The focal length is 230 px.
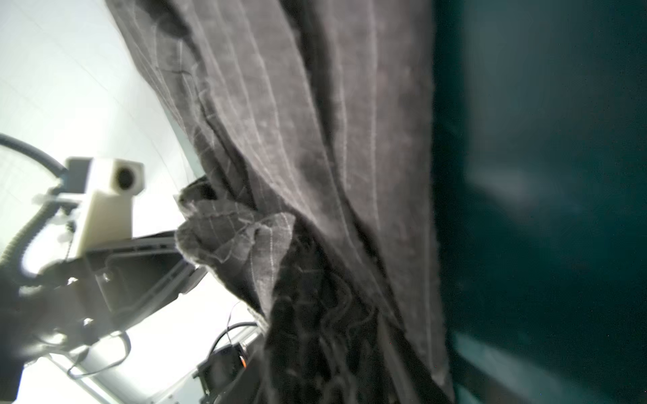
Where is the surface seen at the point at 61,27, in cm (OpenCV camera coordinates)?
(-48.2, -28.2, 40.7)

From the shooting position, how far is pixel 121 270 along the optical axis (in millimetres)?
169

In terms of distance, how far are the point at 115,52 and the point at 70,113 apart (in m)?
0.14

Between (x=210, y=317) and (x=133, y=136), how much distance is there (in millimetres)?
521

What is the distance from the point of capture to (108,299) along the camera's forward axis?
0.16 metres

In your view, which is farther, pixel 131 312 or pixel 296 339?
pixel 131 312

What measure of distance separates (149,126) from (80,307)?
47.4 cm

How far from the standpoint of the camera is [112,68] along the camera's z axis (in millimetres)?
454

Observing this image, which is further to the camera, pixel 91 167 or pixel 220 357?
pixel 220 357

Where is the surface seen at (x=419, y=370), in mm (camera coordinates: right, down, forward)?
(25, 46, 64)

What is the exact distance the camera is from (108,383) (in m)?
0.61

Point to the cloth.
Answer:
(297, 140)

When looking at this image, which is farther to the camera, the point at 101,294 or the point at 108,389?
the point at 108,389

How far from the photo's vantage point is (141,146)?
1.676ft

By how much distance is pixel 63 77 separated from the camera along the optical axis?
0.42 meters

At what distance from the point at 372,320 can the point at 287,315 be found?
3.4 cm

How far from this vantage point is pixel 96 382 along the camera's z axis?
58.9cm

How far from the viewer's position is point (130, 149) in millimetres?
503
